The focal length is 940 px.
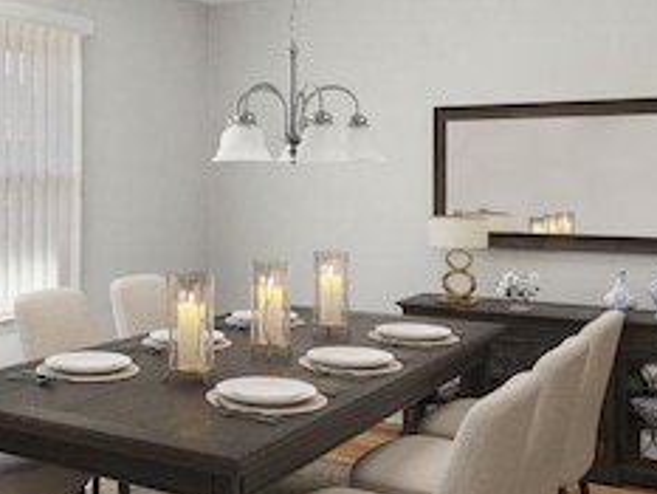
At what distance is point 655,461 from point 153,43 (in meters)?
3.40

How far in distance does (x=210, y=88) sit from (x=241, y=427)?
12.9 ft

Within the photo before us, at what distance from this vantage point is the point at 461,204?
16.5 ft

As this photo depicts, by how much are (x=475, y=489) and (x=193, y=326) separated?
1067 mm

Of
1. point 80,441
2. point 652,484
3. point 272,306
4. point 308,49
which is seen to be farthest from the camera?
point 308,49

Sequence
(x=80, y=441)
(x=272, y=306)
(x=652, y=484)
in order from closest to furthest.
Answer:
(x=80, y=441) → (x=272, y=306) → (x=652, y=484)

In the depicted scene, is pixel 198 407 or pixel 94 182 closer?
pixel 198 407

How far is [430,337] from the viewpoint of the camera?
3315 millimetres

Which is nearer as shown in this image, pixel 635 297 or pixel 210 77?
pixel 635 297

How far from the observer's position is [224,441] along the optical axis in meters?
2.06

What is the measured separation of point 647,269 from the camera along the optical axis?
4.66 meters

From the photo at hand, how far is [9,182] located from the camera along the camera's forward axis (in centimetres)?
435

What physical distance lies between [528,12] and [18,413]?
11.5 ft

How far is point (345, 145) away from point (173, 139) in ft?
8.29

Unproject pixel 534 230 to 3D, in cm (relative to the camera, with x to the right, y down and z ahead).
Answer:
(103, -8, 487)

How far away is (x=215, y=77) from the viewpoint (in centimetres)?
581

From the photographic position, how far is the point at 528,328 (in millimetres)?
4382

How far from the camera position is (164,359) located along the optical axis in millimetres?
3027

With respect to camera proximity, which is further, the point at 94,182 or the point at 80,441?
the point at 94,182

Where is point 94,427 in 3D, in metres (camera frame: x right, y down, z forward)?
(-0.55, 0.42, 2.17)

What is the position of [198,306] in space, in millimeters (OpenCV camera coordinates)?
(-382, 175, 2722)

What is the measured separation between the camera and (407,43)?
16.9ft

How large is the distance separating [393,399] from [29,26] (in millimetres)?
2787
